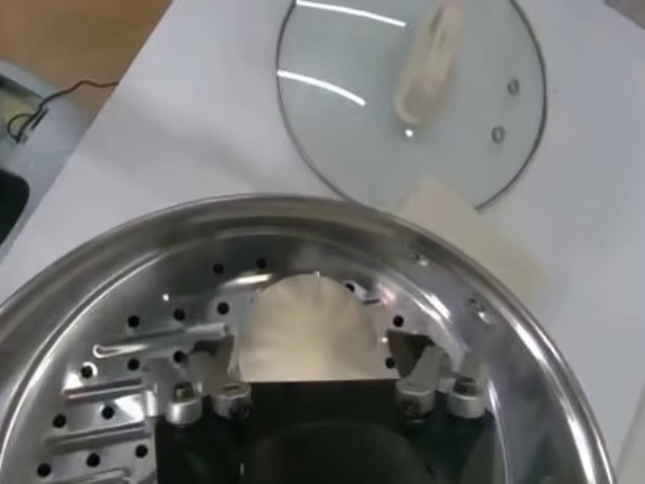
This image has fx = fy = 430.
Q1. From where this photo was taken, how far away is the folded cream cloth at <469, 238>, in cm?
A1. It's about 43.3 centimetres away.

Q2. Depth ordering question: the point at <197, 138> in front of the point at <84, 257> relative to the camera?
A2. no

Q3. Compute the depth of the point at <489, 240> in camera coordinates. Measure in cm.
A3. Its depth is about 43.7 centimetres.

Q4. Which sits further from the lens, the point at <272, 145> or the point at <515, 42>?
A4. The point at <515, 42> is the farther one.

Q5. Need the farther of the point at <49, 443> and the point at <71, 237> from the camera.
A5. Looks like the point at <71, 237>.

